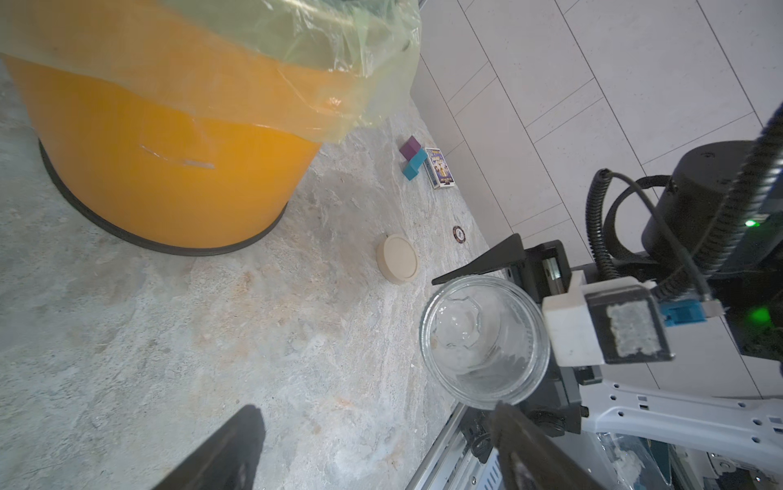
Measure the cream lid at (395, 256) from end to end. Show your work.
Physical size ≈ 7.8 cm
Edge pixels: (389, 235), (404, 282)
Size in the image = √((404 - 389)² + (282 - 235)²) = 49 px
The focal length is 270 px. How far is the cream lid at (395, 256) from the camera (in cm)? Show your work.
Depth = focal length · physical size / size in the image = 270 · 7.8 / 49 = 43.0 cm
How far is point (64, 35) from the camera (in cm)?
11.0
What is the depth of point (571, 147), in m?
0.562
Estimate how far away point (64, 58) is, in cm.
11.7
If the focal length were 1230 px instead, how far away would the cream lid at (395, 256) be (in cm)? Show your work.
Depth = focal length · physical size / size in the image = 1230 · 7.8 / 49 = 195.8 cm
